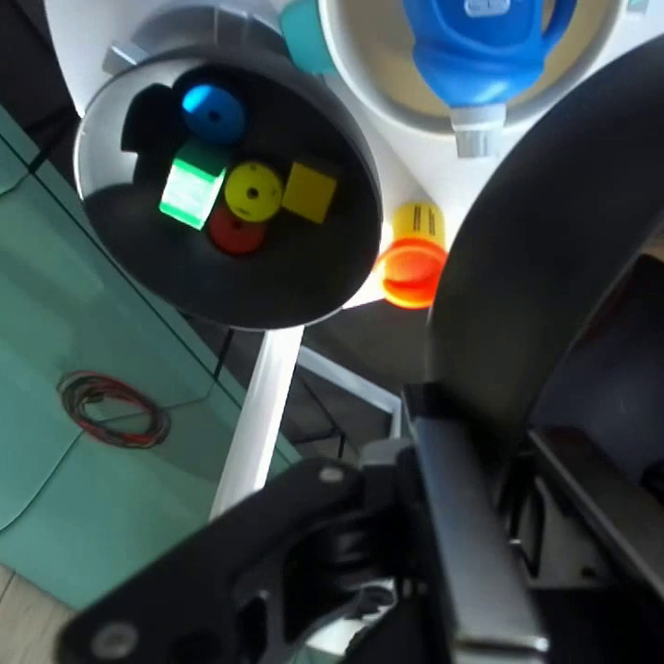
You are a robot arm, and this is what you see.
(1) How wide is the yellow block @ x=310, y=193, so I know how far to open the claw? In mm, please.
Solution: 28 mm
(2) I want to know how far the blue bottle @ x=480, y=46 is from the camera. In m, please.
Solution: 0.268 m
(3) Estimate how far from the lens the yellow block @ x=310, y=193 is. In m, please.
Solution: 0.407 m
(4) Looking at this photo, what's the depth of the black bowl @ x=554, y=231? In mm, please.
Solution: 122 mm
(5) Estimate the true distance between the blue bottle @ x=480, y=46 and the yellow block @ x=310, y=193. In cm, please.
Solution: 16.0 cm
